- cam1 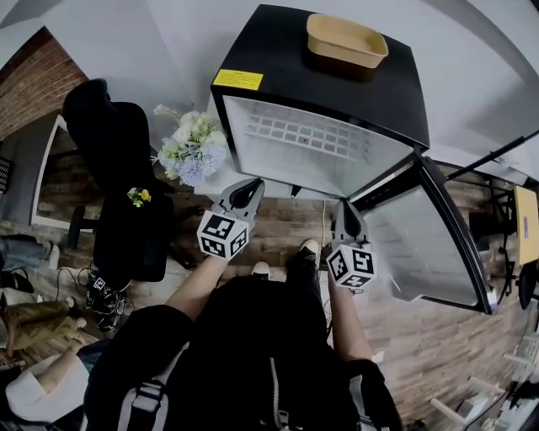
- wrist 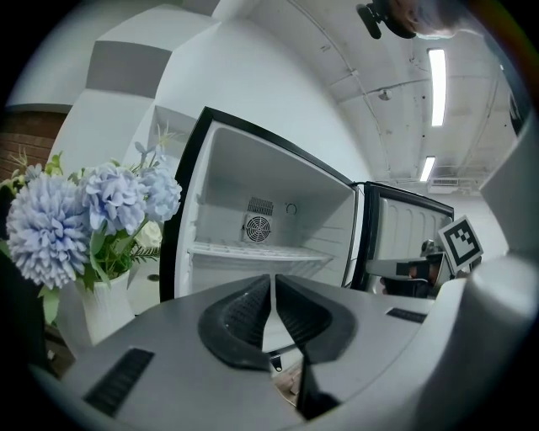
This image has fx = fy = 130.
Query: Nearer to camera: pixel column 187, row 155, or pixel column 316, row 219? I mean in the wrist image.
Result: Pixel column 187, row 155.
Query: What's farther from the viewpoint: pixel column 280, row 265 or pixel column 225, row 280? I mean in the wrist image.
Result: Pixel column 280, row 265.
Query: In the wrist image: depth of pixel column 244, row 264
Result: 37.2 centimeters.
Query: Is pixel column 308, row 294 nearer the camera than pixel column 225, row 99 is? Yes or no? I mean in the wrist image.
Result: Yes.
